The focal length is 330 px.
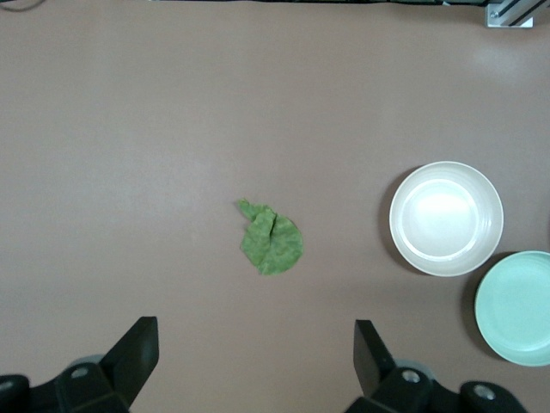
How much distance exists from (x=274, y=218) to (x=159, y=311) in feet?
0.859

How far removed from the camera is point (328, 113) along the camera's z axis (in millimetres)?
593

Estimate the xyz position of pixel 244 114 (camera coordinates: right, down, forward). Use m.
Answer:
(-0.059, -0.171, 0.591)

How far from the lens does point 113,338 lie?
587 mm

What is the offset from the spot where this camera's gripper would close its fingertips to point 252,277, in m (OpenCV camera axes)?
(-0.035, 0.057, 0.426)

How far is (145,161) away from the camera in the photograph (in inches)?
23.21

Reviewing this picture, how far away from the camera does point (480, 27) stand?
23.47 inches

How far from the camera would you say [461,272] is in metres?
0.572

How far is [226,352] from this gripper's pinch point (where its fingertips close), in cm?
47.3

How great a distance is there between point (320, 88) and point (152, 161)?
1.072 feet

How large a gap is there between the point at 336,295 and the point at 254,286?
146mm

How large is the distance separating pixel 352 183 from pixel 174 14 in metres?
0.439

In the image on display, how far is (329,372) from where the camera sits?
23.27 inches

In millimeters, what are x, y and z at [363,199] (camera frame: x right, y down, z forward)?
(152, -20, 593)

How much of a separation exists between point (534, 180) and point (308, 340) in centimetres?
49.8

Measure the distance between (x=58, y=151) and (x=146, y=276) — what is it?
0.271 metres

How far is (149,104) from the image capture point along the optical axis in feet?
1.935

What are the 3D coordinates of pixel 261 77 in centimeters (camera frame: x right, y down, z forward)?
(-2.9, -23.6, 59.2)

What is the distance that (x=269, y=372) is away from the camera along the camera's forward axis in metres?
0.590

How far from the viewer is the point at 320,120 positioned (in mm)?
593

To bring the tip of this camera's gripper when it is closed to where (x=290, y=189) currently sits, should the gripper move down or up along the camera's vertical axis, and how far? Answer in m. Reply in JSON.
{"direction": "up", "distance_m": 0.099}

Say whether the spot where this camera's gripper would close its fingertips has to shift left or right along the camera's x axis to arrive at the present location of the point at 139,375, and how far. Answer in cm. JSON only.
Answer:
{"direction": "left", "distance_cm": 4.5}
